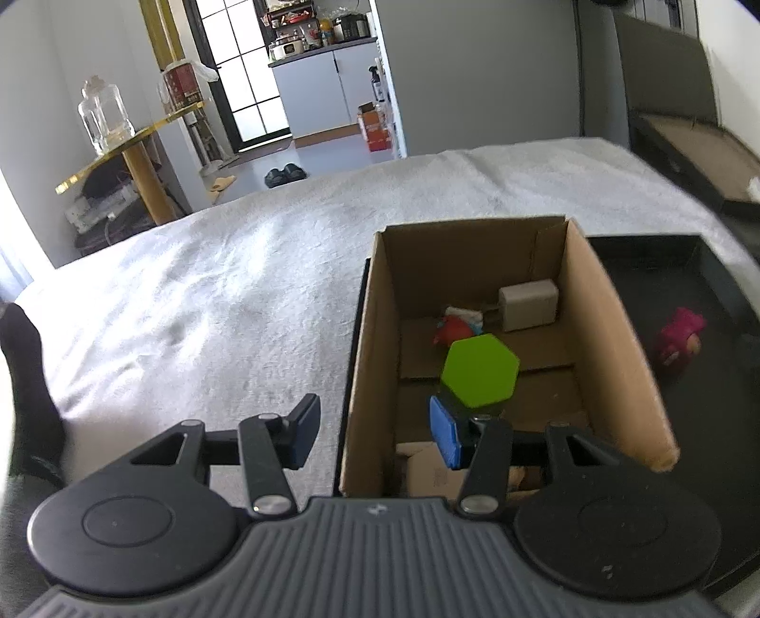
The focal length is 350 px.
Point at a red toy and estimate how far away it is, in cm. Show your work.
Pixel: (452, 329)
Opposite edges: (434, 337), (467, 322)
Size in the image = √((467 − 434)² + (337 − 322)²) = 36 px
True size ≈ 2.8 cm
Depth = focal length × true size ÷ size in the image = 350 × 2.8 ÷ 36 = 27.2 cm
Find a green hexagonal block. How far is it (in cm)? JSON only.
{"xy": [481, 368], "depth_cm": 21.0}
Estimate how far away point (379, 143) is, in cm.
199.8
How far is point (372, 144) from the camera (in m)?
2.01
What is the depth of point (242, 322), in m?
0.38
